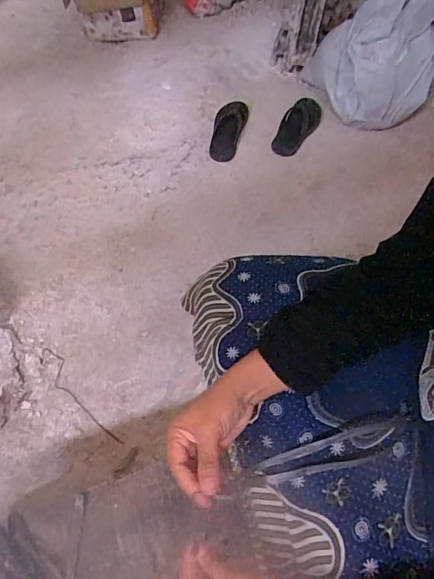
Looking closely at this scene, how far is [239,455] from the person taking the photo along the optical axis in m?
0.459

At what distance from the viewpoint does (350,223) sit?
1.350 metres

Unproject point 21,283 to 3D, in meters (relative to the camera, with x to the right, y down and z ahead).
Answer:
(-0.632, -0.019, 1.398)

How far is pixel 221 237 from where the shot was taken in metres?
1.387

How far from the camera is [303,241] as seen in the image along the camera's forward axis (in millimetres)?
1362

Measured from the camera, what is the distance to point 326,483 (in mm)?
429

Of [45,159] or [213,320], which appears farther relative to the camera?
[45,159]

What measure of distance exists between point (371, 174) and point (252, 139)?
42.9cm

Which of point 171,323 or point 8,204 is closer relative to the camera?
point 171,323

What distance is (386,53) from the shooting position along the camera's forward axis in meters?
1.420

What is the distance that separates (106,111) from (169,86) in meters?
0.277

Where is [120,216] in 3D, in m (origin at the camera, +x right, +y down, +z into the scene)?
(-0.331, -0.250, 1.476)

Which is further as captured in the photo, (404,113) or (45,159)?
(45,159)

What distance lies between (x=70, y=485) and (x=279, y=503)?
87.5 centimetres

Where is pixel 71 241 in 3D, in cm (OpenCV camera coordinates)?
(-48.8, -16.0, 144.4)

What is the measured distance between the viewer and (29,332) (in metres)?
1.315

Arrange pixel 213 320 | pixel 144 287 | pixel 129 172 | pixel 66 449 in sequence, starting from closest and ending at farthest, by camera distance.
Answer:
pixel 213 320, pixel 66 449, pixel 144 287, pixel 129 172

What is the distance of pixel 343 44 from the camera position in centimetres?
145.7

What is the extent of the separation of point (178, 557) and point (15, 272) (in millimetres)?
1136

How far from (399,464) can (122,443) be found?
88.5 centimetres

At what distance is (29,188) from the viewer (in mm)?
1578

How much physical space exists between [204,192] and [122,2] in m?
0.947

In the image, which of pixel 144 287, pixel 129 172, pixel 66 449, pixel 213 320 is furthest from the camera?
pixel 129 172
